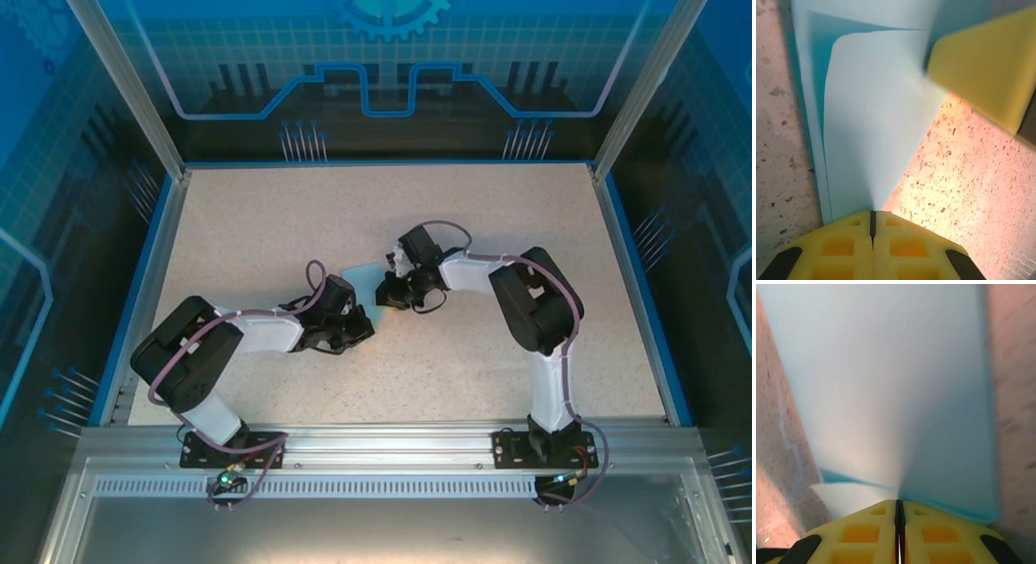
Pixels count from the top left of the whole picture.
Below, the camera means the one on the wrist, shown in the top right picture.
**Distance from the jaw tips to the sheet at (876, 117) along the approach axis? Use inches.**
0.4 inches

